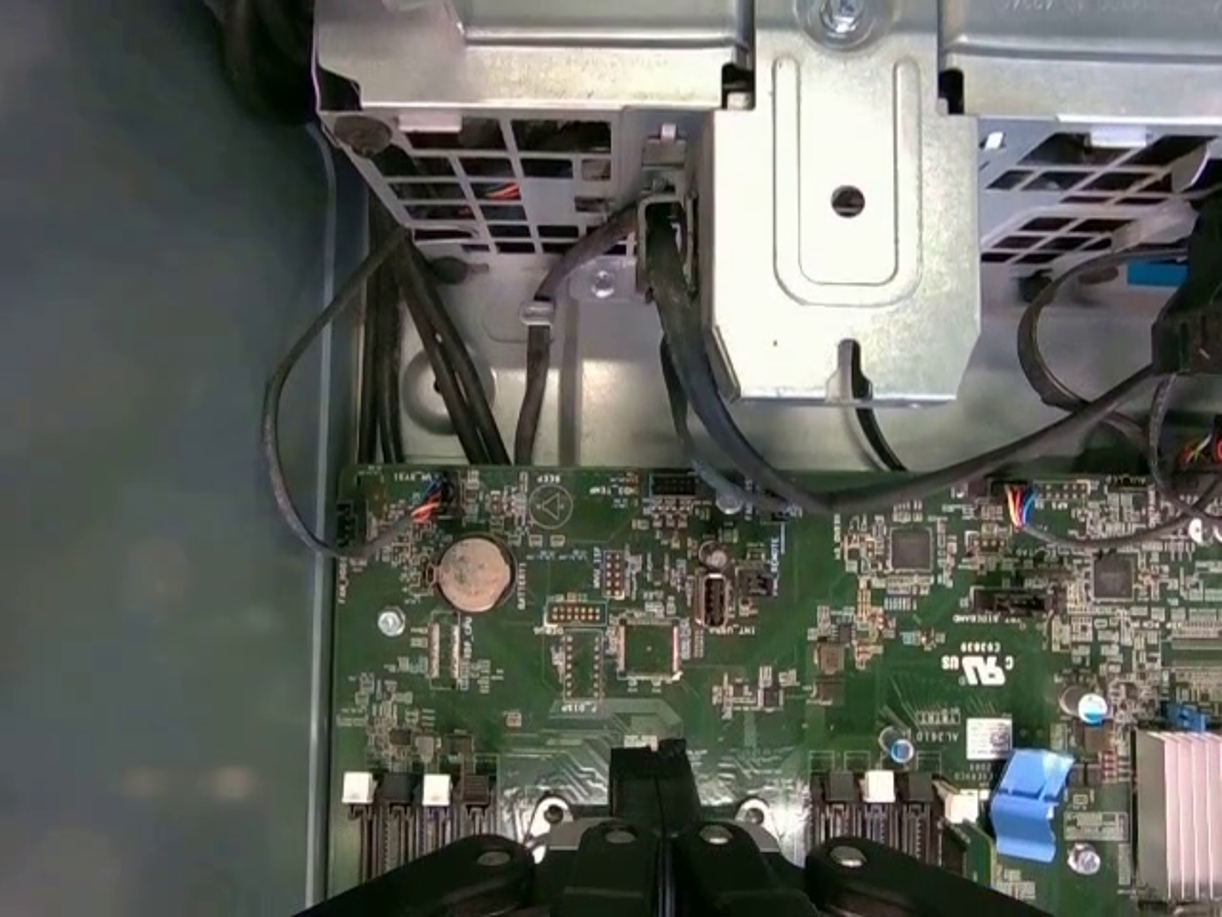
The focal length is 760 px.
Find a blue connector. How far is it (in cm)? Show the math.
Pixel: (1028, 793)
Endpoints: (1017, 856), (1037, 749)
Size in pixels = √((1037 - 1017)² + (856 - 749)²) = 109 px
Real size ≈ 3.0 cm
Depth = focal length · real size / size in pixels = 760 · 3.0 / 109 = 20.9 cm
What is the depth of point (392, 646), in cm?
21.2
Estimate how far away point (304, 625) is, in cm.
19.9
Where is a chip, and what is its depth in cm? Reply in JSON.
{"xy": [909, 543], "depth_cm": 21.4}
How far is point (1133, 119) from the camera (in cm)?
14.0
